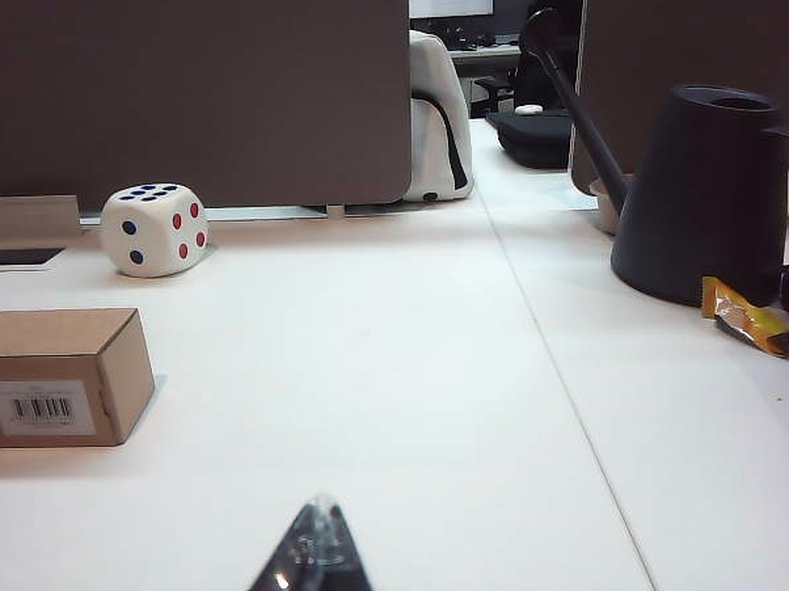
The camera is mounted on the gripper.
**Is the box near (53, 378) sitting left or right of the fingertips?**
left

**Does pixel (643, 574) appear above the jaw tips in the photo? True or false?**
False

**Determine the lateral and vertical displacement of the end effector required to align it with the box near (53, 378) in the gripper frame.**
19.1 centimetres left; 16.1 centimetres down

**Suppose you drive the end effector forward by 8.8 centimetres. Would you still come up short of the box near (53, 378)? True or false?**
True

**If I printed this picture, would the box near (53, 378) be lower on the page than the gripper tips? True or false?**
False

